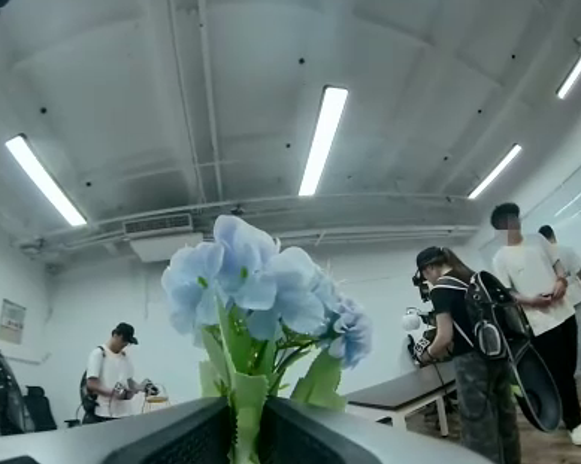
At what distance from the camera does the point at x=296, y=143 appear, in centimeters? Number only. 300.3
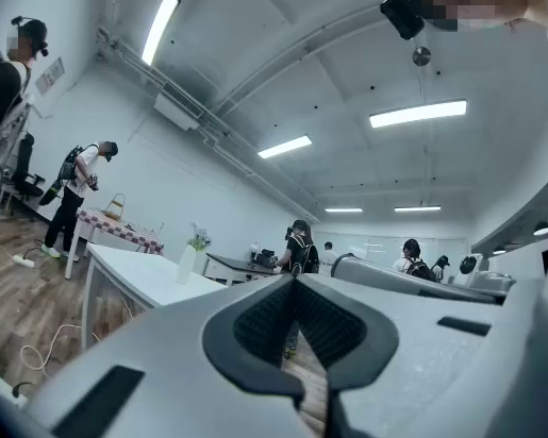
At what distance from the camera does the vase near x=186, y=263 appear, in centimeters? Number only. 78.9
